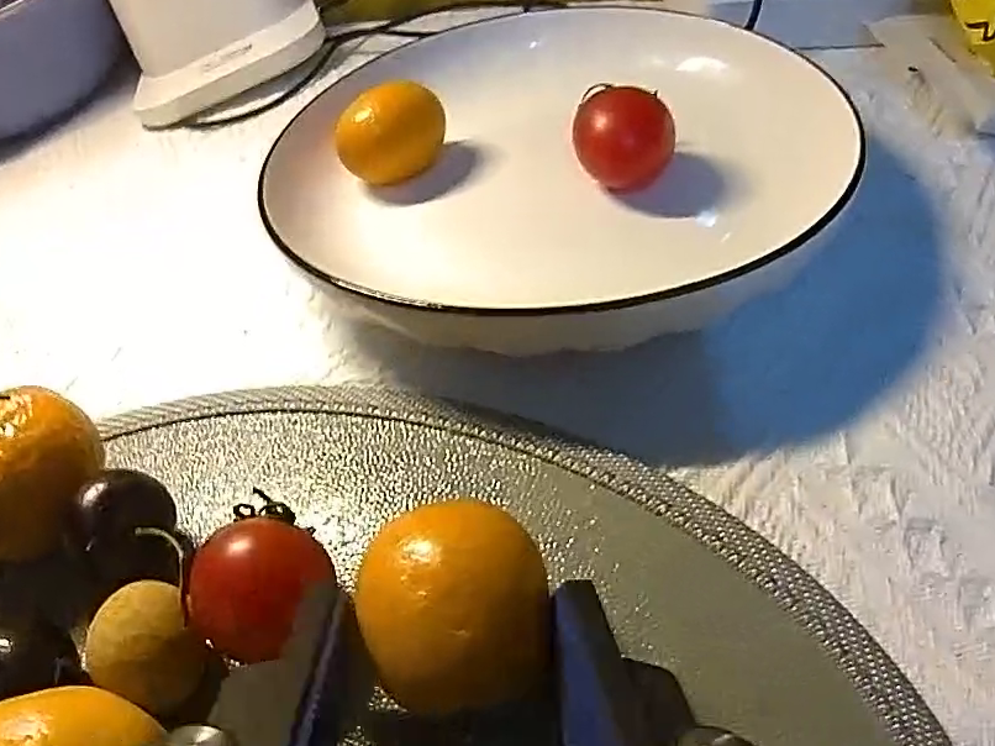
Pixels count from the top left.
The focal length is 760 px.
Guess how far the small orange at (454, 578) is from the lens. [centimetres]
11.1 cm.

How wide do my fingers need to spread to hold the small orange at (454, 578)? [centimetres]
3.0 cm.

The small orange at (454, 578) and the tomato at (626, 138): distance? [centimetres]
14.2 cm.

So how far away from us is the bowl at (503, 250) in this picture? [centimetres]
20.8 cm.

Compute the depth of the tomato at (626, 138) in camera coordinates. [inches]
7.9 in.

